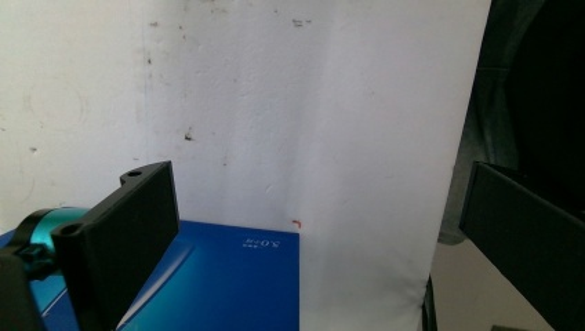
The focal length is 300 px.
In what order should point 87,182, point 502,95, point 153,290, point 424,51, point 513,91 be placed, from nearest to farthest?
point 153,290
point 424,51
point 87,182
point 513,91
point 502,95

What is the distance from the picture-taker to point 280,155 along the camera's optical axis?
0.946ft

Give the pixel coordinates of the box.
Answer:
[228,275]

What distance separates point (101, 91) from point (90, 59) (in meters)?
0.029

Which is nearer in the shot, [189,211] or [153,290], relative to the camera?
[153,290]

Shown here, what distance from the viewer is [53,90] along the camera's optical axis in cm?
27.8

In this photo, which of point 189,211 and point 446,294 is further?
point 446,294

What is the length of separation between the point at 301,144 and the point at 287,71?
6.8cm

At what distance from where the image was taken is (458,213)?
376 millimetres

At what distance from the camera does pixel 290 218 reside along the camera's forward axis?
30.4 cm

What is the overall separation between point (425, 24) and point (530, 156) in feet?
0.596

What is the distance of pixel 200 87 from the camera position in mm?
275

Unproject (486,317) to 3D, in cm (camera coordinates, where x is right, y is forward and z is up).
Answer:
(74.2, 113.8, -58.4)

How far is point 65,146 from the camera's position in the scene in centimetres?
29.0

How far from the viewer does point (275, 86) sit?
0.898ft

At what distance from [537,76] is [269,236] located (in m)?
0.312

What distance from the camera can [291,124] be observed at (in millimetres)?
282

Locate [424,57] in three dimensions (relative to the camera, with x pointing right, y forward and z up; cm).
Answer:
(11.7, 26.6, 9.7)
